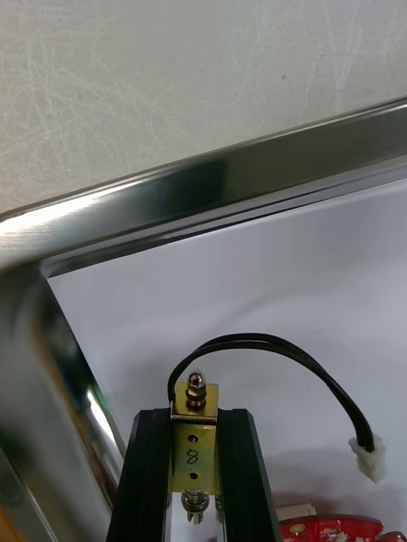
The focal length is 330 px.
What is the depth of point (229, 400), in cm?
12.2
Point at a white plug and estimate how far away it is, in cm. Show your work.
Position in the image: (373, 466)
Opposite edges: (358, 463), (384, 453)
Size in pixels = sqrt((384 - 358)**2 + (463 - 453)**2) = 28 px
Physical size ~ 1.1 cm
Depth = focal length * physical size / size in pixels = 330 * 1.1 / 28 = 13.0 cm
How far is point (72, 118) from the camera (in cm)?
9.6
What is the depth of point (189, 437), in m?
0.09
